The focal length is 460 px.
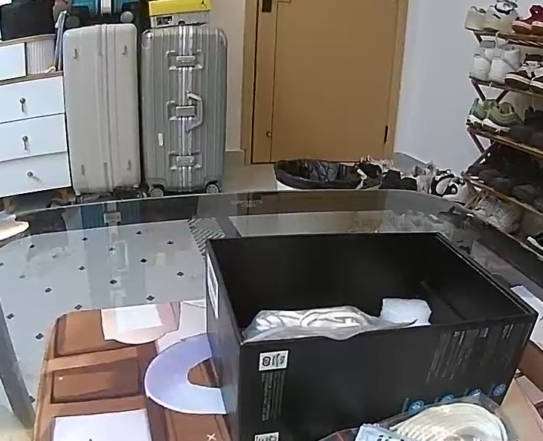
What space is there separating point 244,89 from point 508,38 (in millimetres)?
1356

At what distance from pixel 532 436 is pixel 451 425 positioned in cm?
7.5

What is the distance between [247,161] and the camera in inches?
101.43

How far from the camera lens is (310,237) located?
312 millimetres

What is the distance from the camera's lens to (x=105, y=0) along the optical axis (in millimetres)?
1633

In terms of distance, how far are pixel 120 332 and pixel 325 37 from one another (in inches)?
95.35

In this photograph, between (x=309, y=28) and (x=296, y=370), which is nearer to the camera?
(x=296, y=370)

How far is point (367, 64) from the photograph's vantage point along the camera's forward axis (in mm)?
2562

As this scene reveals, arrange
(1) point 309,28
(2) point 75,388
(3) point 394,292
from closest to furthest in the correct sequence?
(2) point 75,388, (3) point 394,292, (1) point 309,28

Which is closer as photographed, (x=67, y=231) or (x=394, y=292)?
(x=394, y=292)

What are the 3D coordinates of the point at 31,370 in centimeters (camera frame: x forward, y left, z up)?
(27.2, 16.4, -9.6)

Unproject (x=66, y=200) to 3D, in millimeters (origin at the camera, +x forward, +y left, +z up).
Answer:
(1851, 870, 116)

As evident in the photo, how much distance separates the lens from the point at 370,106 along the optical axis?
8.768 feet

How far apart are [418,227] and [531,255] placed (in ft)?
0.518

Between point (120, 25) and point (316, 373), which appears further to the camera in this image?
point (120, 25)

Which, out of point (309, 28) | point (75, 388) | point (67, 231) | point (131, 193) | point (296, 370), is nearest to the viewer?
point (296, 370)

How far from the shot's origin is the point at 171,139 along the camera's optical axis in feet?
6.141

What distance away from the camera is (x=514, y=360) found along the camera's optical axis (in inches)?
9.62

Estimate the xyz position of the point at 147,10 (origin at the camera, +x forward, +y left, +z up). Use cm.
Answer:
(175.9, 49.8, 90.4)

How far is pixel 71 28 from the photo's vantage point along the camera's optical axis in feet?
5.255

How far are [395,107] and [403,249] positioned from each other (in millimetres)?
2587

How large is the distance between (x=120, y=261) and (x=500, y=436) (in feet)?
1.196

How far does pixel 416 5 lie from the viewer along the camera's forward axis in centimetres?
241.6
